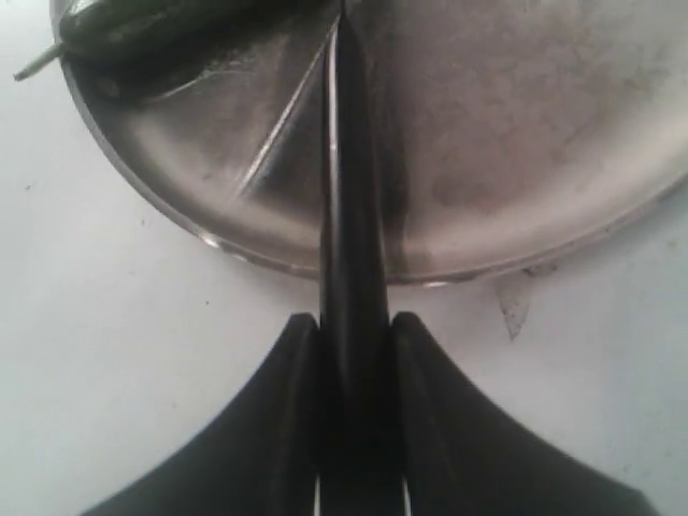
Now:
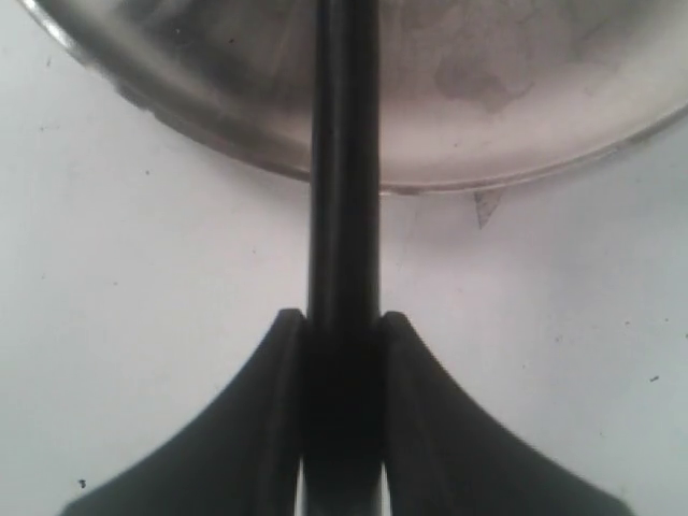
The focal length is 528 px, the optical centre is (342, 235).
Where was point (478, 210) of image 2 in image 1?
[507, 322]
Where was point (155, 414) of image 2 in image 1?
out of view
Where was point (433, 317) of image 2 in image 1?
hidden
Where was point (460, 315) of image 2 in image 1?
hidden
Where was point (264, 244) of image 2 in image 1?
hidden
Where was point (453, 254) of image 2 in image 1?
[486, 365]
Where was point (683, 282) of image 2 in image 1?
out of view
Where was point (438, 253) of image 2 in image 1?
[471, 365]
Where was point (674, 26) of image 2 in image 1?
[655, 130]
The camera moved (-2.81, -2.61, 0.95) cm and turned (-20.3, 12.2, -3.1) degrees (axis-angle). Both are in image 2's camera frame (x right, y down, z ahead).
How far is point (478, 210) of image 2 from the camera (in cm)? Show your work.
Match in image 1: (507, 322)
Lens distortion: small
With the camera's turn undone = (507, 322) rotated by (20.3, -12.2, 3.1) degrees = (389, 138)
Disparity in x = 389 − 478 = -89 px
Pixels from centre = 389 − 342 = 47 px
Depth = (focal length × move right − pixels from centre × move ahead) ÷ disparity = (528 × (-2.81) − 47 × 0.95) ÷ (-89) = (-1483.68 − 44.65) ÷ (-89) = -1528.33 ÷ (-89) = 17.2 cm
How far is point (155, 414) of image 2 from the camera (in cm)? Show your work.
Match in image 1: out of view, so can't triangulate
Depth ≈ 17.9 cm
